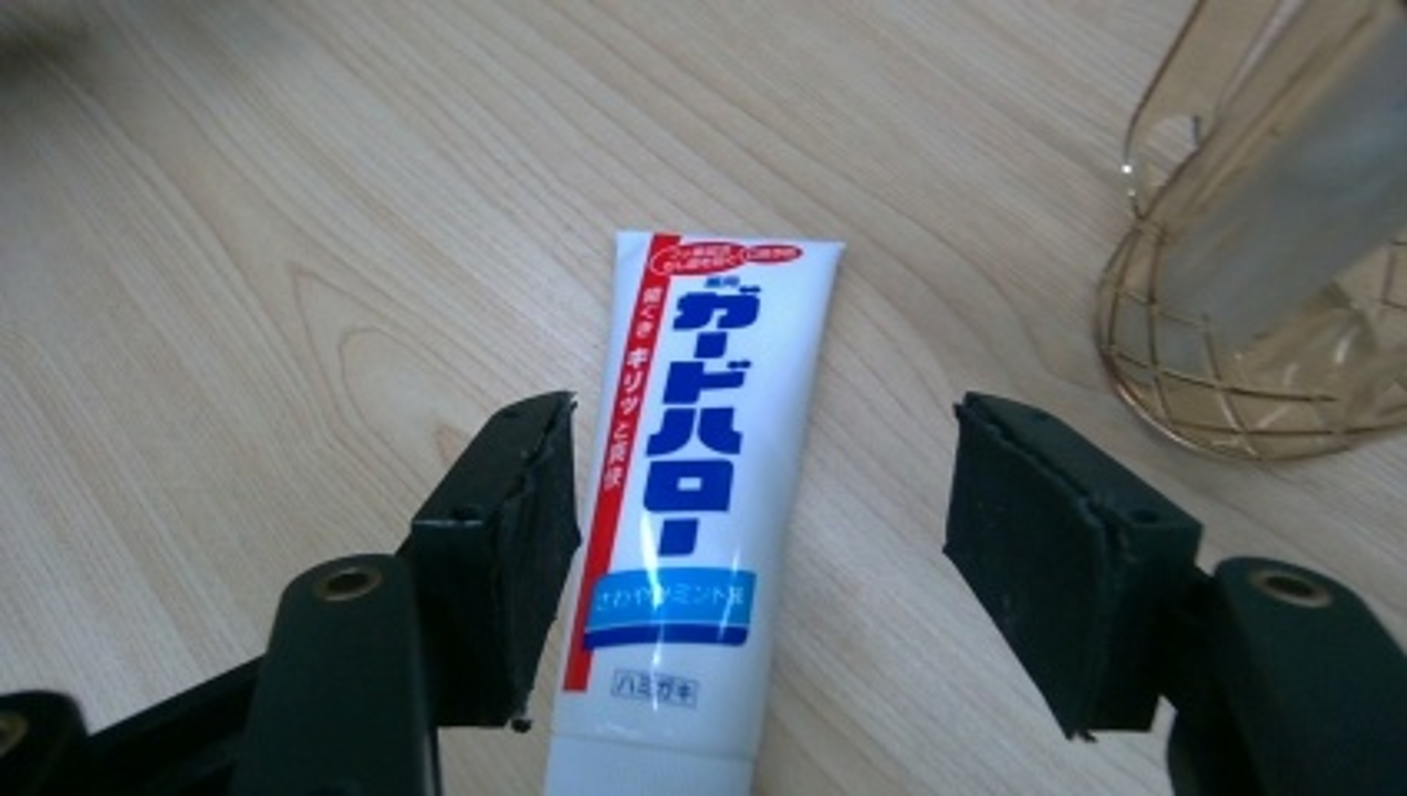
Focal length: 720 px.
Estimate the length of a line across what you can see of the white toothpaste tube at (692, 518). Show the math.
Real size ≈ 4.1 cm
Endpoints: (591, 504), (781, 531)
Apparent size = sqrt((781 - 591)^2 + (531 - 504)^2) = 192 px
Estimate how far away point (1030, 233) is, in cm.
20.1
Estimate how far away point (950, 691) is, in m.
0.157
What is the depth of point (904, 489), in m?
0.175
